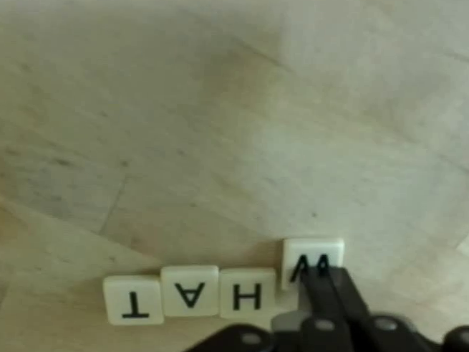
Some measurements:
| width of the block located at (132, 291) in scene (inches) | 0.7 |
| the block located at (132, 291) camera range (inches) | 6.7 |
